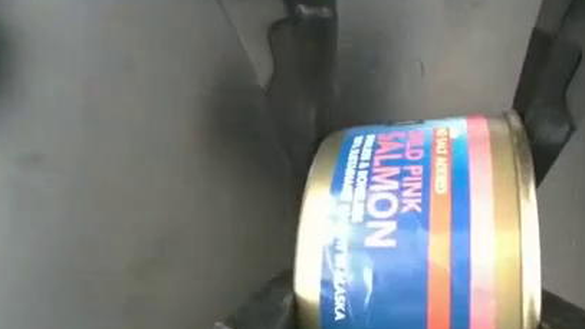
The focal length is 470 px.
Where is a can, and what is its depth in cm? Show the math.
Position in the image: (417, 257)
Edge pixels: (295, 291), (539, 291)
Span in the image = 539 - 295 = 244 px
Real span ≈ 4.5 cm
Depth = focal length · real span / span in the image = 470 · 4.5 / 244 = 8.7 cm
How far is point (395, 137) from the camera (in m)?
0.10
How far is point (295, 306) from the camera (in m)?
0.09
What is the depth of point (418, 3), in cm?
21.0
